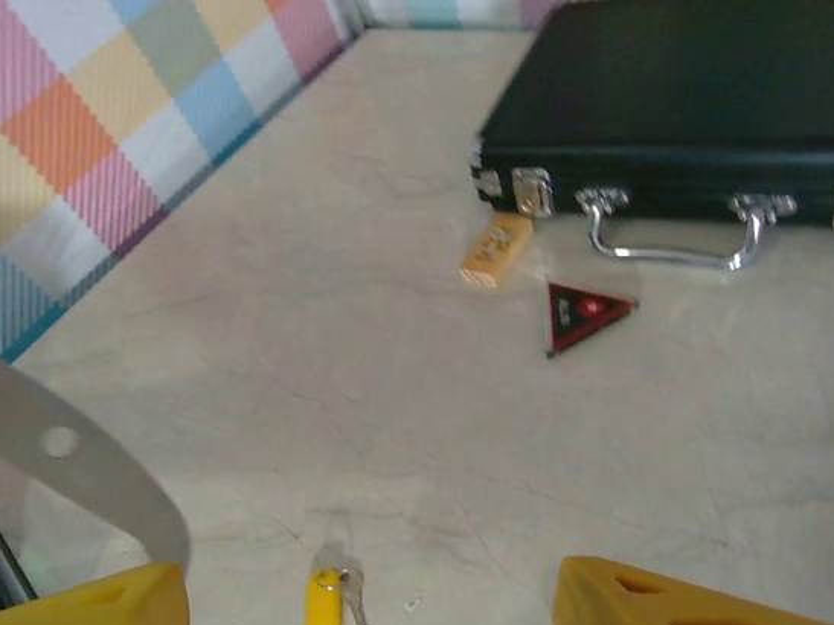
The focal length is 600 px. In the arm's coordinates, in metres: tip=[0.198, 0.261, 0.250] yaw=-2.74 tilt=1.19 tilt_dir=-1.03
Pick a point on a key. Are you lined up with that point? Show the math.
Key: pixel (323, 608)
Where the gripper would land, going straight down: below the picture
Offset right in the picture ~ -0.108 m
Offset up in the picture ~ 0.083 m
Picture right, in the arm's axes = (cos(yaw), sin(yaw)) = (cos(-2.74), sin(-2.74)) = (-0.920, -0.391)
Picture up, in the arm's axes = (-sin(yaw), cos(yaw)) = (0.391, -0.920)
Move = offset right * picture right + offset up * picture up = -0.108 * (-0.920, -0.391) + 0.083 * (0.391, -0.920) = (0.132, -0.034) m
Goal = tip + move = (0.198, 0.261) + (0.132, -0.034) = (0.330, 0.227) m
Length of the move = sqrt(0.132**2 + (-0.034)**2) = 0.136 m
Lined up (within 0.02 m)? 0.136 >= 0.02, so no
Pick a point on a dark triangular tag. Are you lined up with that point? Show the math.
Dark triangular tag: pixel (587, 316)
Where the gripper would land, going straight down: below the picture
Offset right in the picture ~ 0.076 m
Offset up in the picture ~ 0.246 m
Picture right, in the arm's axes = (cos(yaw), sin(yaw)) = (cos(-2.74), sin(-2.74)) = (-0.920, -0.391)
Picture up, in the arm's axes = (-sin(yaw), cos(yaw)) = (0.391, -0.920)
Move = offset right * picture right + offset up * picture up = 0.076 * (-0.920, -0.391) + 0.246 * (0.391, -0.920) = (0.026, -0.256) m
Goal = tip + move = (0.198, 0.261) + (0.026, -0.256) = (0.224, 0.005) m
Length of the move = sqrt(0.026**2 + (-0.256)**2) = 0.257 m
Lined up (within 0.02 m)? 0.257 >= 0.02, so no
